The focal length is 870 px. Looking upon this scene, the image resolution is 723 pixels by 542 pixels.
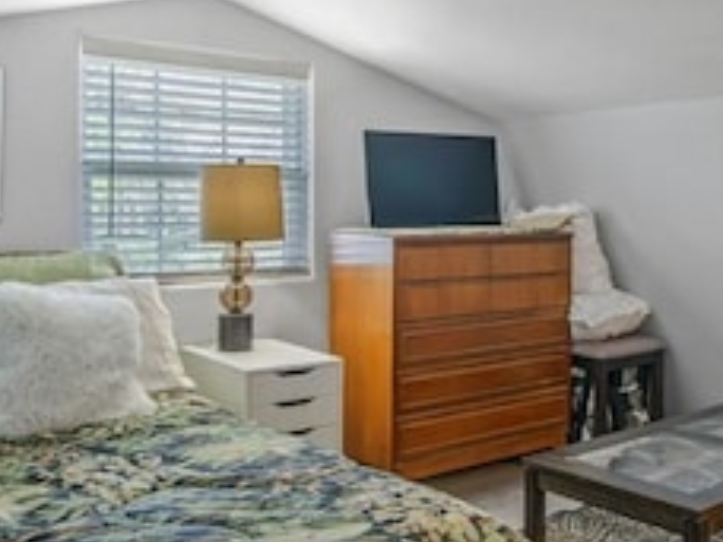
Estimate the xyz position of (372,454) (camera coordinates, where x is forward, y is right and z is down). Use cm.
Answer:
(400, 8, 82)

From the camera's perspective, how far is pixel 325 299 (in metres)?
4.43

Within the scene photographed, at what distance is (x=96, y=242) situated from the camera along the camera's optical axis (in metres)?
3.93

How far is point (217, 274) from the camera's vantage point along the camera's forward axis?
4.20 meters

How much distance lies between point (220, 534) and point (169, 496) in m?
0.33

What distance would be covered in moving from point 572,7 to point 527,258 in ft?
4.40

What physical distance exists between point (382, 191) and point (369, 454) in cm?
129

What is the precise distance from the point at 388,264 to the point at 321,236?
23.4 inches

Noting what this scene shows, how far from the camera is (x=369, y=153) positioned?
445cm

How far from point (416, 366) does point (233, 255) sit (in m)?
0.96

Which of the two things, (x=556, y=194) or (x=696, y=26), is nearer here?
(x=696, y=26)

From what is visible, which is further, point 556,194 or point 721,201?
point 556,194

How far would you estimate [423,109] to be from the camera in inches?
185

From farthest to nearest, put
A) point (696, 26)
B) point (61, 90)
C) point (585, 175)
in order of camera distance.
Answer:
point (585, 175)
point (61, 90)
point (696, 26)

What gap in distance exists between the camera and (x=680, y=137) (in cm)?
400

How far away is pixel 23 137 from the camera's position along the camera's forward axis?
3731mm

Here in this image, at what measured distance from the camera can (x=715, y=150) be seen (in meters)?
3.87

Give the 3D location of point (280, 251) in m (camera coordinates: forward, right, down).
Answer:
(4.35, -0.35, -0.10)

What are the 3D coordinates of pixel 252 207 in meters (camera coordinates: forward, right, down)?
(3.63, -0.40, -0.26)

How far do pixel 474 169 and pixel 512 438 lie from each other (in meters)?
1.47

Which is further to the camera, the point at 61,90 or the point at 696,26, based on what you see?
the point at 61,90

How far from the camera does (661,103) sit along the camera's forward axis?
401cm

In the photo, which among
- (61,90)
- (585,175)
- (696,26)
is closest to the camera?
(696,26)
